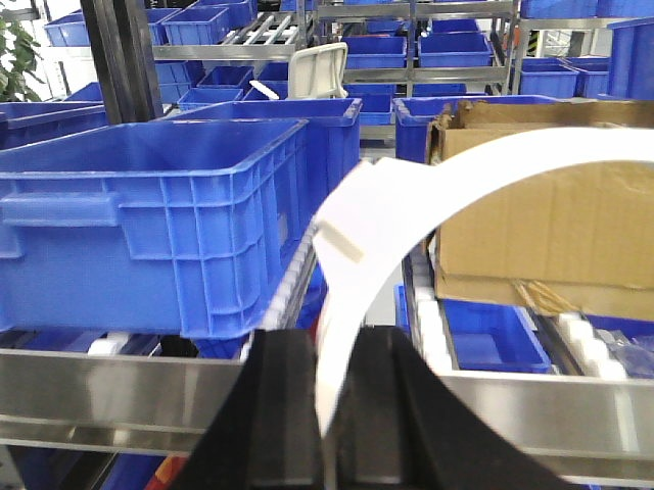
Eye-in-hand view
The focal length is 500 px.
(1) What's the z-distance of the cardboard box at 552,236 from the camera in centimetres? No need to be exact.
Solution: 50 centimeters
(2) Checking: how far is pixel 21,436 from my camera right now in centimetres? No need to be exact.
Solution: 49 centimeters
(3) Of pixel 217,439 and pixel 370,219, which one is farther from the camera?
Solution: pixel 370,219
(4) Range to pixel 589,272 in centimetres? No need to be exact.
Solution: 50 centimeters
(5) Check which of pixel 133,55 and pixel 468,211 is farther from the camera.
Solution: pixel 133,55
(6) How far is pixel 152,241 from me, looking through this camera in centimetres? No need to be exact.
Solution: 45 centimeters
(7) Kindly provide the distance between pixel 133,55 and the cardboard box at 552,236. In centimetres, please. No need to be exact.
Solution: 94 centimeters
